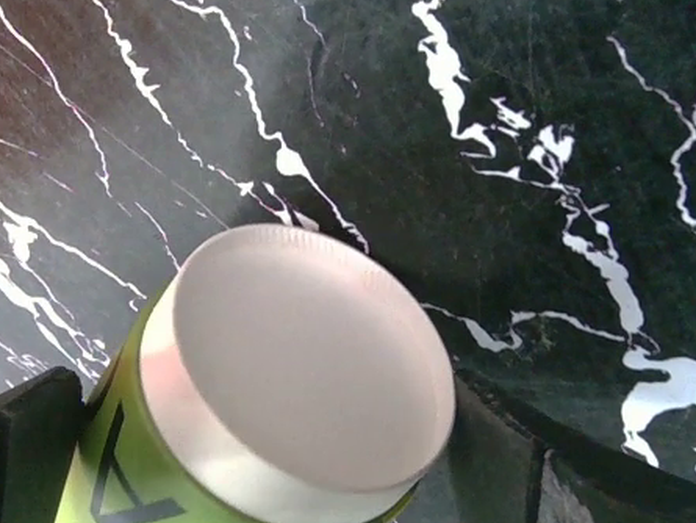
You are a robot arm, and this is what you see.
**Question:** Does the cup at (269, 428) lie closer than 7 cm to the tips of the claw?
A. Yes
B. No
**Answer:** A

